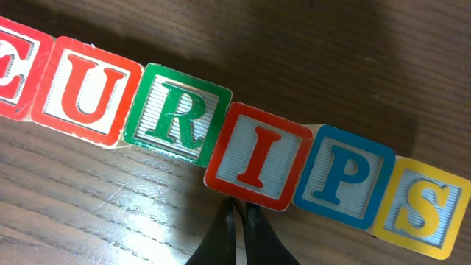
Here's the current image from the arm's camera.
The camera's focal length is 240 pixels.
If you cropped rows off the top of the photo one at a time, which of the red-faced cube near 92,77 or the block near 263,143 would disappear first?
Options: the red-faced cube | the block
the red-faced cube
To crop this photo so the red-faced cube near 92,77 is cut out but the block near 263,143 stays in, which side should be trimmed: left or right?
Options: left | right
left
An arrow drawn on the photo from the red-faced cube near 92,77 to the block near 263,143 points which way horizontally, left or right?
Options: left | right
right
Working up from the photo's lower edge, would the block near 263,143 be met sooner than the red-faced cube near 92,77?
Options: no | yes
yes
